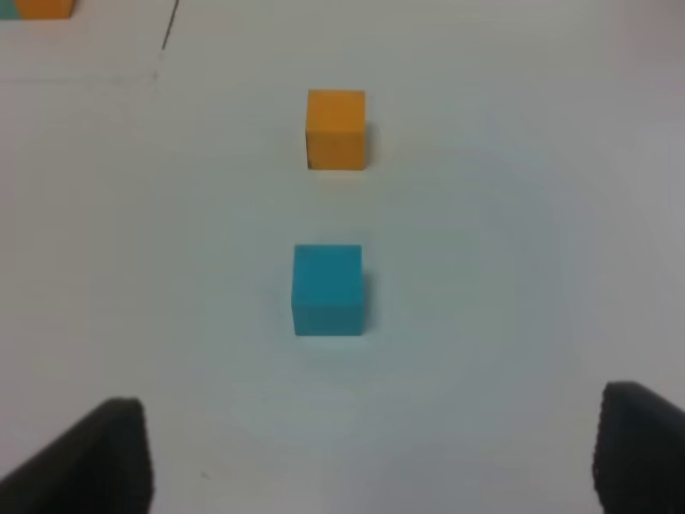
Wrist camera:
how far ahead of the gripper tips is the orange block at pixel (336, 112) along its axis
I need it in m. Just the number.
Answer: 0.366
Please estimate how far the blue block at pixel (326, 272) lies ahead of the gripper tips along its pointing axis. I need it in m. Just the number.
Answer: 0.249
